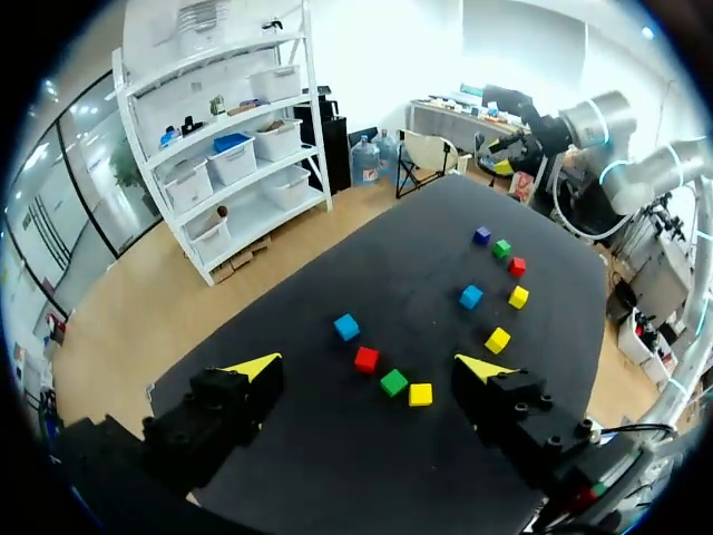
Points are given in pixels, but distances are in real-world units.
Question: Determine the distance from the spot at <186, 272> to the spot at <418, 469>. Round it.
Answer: 197 cm

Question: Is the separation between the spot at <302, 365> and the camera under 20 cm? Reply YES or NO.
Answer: NO

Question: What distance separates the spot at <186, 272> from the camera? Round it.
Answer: 147 cm

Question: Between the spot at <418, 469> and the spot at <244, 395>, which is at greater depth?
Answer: The spot at <418, 469>

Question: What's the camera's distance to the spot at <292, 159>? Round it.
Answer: 138 cm

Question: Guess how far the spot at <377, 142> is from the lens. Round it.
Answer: 199 cm

